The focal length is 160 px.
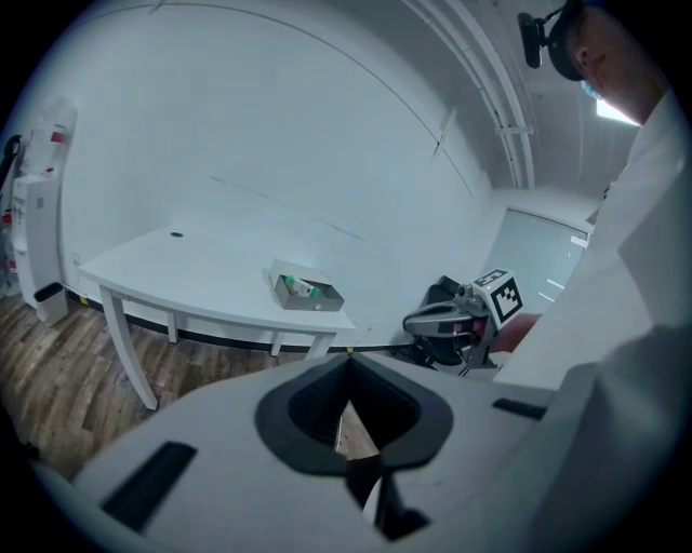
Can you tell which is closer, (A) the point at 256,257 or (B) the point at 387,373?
(B) the point at 387,373

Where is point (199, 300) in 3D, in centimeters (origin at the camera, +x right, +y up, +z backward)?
(-37.5, -6.5, -32.9)

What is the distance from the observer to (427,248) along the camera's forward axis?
1472mm

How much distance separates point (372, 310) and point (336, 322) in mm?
958

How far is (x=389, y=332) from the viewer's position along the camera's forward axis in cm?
176.7

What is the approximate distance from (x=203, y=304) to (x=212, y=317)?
0.131 feet

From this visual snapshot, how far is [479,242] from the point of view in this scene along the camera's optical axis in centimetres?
185.3

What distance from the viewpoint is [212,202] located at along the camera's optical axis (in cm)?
64.5

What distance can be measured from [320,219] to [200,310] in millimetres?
782

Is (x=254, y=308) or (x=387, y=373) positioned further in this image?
(x=254, y=308)

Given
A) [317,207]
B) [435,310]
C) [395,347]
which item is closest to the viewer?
[435,310]

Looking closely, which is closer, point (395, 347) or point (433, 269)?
point (433, 269)

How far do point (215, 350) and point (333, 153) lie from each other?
1480 mm

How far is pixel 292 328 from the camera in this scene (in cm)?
45.5

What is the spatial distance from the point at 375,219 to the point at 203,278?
1032 millimetres

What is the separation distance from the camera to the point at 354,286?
1262 millimetres

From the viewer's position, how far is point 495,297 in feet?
0.60

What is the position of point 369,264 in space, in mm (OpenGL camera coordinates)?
(171, 87, -1237)

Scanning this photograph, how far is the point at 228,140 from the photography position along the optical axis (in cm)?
55.7

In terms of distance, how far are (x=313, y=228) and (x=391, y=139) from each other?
0.83 m

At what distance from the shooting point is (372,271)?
1.28m

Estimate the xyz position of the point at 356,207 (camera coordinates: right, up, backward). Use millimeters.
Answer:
(60, 439, -1011)

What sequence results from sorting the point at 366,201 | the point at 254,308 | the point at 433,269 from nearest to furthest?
the point at 254,308, the point at 366,201, the point at 433,269
